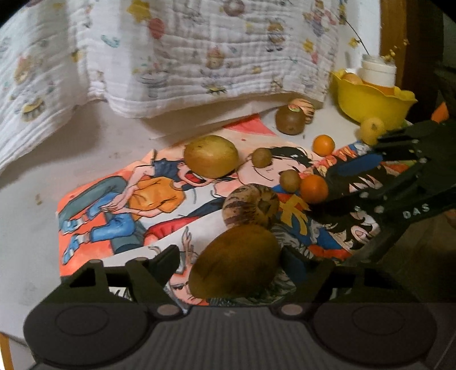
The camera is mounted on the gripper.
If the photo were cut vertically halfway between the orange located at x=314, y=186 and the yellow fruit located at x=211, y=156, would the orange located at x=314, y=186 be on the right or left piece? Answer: right
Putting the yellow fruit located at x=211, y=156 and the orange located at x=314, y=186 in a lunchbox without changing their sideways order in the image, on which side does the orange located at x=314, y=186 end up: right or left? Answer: right
